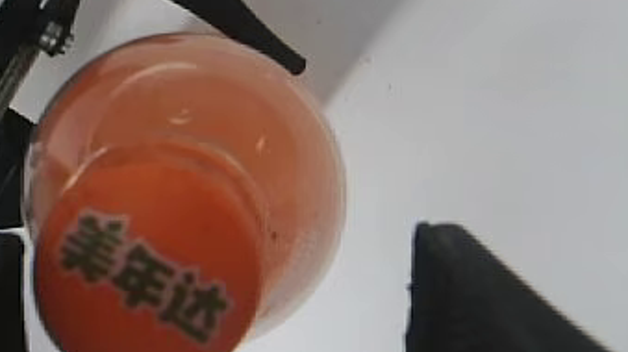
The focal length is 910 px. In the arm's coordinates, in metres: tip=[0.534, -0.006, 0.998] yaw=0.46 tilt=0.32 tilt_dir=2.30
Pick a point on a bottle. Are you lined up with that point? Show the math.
Bottle: pixel (186, 178)
Spot straight below the gripper: (221, 299)
Offset right in the picture ≈ -0.004 m
Offset up in the picture ≈ 0.019 m
Picture right, in the arm's axes = (cos(yaw), sin(yaw)) = (cos(0.46), sin(0.46)) = (0.896, 0.444)
Picture up, in the arm's axes = (-sin(yaw), cos(yaw)) = (-0.444, 0.896)
Move = offset right × picture right + offset up × picture up = -0.004 × (0.896, 0.444) + 0.019 × (-0.444, 0.896) = (-0.012, 0.015) m
Target = tip + move = (0.534, -0.006) + (-0.012, 0.015) = (0.522, 0.009) m
Length of the move = √((-0.012)² + 0.015²) = 0.019 m
Lined up (within 0.02 m)? 0.019 < 0.02, so yes
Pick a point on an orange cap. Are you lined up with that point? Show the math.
Orange cap: pixel (145, 267)
Spot straight below the gripper: (221, 299)
Offset right in the picture ≈ -0.008 m
Offset up in the picture ≈ 0.008 m
Picture right, in the arm's axes = (cos(yaw), sin(yaw)) = (cos(0.46), sin(0.46)) = (0.896, 0.444)
Picture up, in the arm's axes = (-sin(yaw), cos(yaw)) = (-0.444, 0.896)
Move = offset right × picture right + offset up × picture up = -0.008 × (0.896, 0.444) + 0.008 × (-0.444, 0.896) = (-0.011, 0.004) m
Target = tip + move = (0.534, -0.006) + (-0.011, 0.004) = (0.523, -0.002) m
Length of the move = √((-0.011)² + 0.004²) = 0.012 m
Lined up (within 0.02 m)? 0.012 < 0.02, so yes
